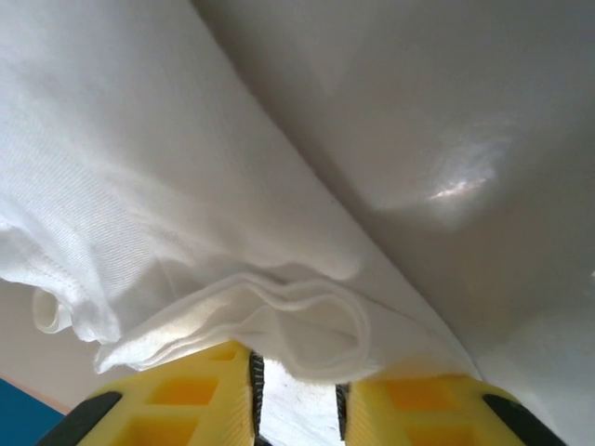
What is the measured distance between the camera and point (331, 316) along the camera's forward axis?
0.08m

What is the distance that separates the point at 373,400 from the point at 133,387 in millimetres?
42

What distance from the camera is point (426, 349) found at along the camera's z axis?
71 mm

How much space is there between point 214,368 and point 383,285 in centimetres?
3.7

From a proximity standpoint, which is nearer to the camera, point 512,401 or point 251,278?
point 512,401

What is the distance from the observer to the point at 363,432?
0.203 ft

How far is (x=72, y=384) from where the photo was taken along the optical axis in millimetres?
635

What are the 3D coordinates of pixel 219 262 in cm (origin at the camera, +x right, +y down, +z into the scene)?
(-1.9, 1.0, 9.2)

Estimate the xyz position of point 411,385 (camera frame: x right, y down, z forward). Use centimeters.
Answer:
(2.2, 3.1, 6.8)

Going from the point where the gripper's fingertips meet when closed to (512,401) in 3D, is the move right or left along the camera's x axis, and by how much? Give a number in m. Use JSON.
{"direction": "right", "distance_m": 0.035}

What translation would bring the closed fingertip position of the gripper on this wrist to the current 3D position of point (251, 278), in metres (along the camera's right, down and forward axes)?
(-0.012, -0.021, -0.010)

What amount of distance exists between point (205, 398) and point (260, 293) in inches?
0.93

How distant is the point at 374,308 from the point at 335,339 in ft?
0.04

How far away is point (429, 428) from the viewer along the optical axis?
0.186ft

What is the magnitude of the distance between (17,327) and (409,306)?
726 millimetres

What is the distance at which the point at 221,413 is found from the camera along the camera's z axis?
57 mm

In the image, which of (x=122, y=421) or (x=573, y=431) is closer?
(x=122, y=421)

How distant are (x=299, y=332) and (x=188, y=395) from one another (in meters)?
0.03

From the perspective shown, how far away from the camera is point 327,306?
0.250ft

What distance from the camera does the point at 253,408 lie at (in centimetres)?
8.0

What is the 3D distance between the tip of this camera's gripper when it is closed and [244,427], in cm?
2.8

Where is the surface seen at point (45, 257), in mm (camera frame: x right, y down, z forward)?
(-95, 13, 138)

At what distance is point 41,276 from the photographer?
14.0 centimetres

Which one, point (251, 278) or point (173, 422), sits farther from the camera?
point (251, 278)
